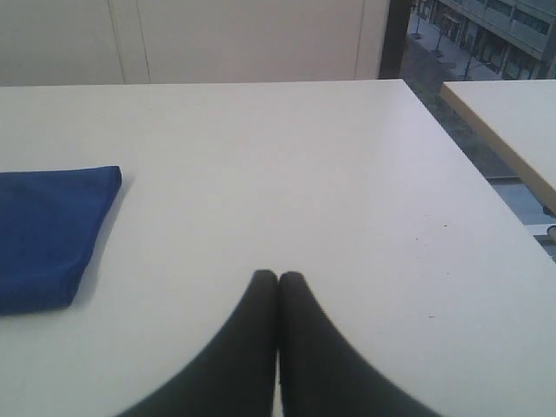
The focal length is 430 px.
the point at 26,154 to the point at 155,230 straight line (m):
0.237
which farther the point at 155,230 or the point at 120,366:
point at 155,230
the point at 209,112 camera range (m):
0.626
